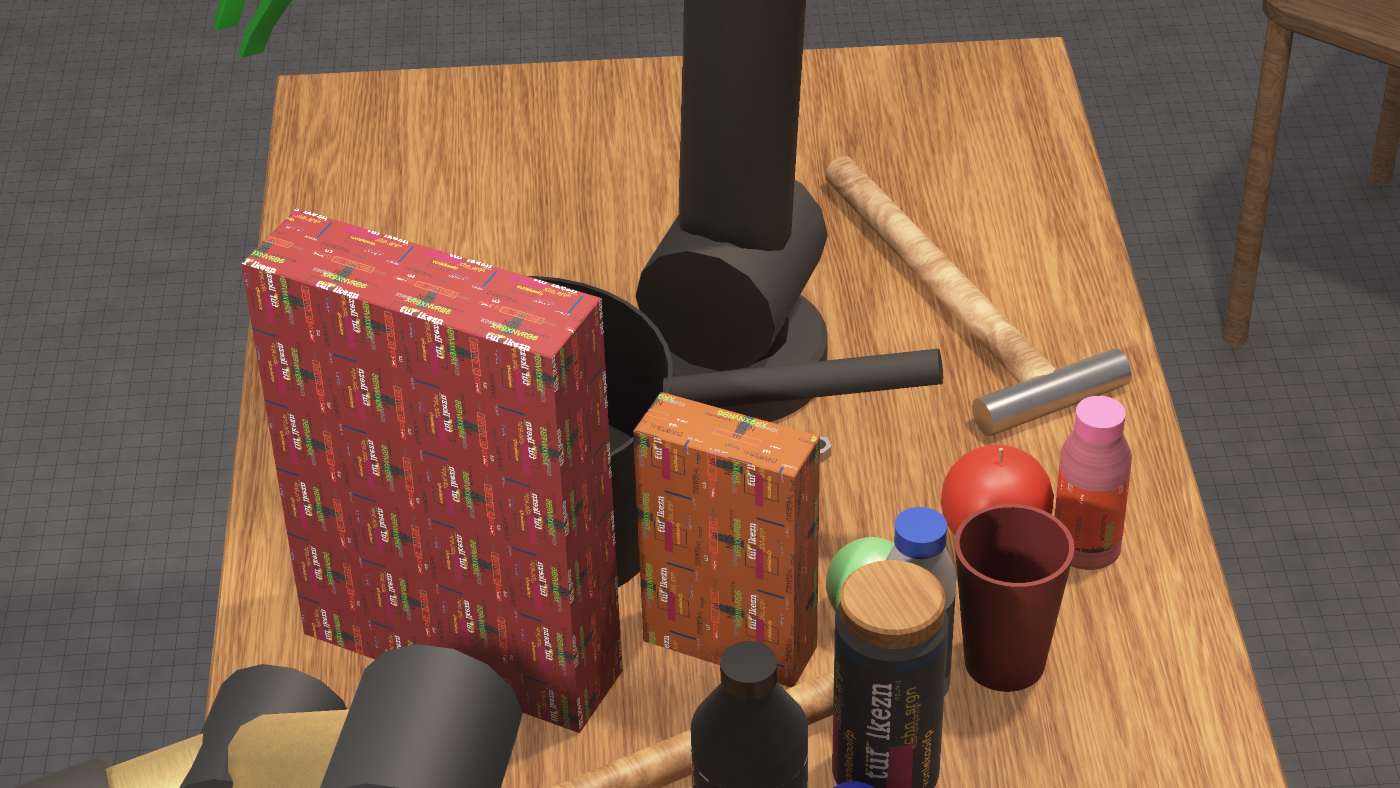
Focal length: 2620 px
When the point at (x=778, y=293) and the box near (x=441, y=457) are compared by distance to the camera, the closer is the box near (x=441, y=457).
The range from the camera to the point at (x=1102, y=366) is 1.76 m.
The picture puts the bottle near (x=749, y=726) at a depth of 1.37 m.
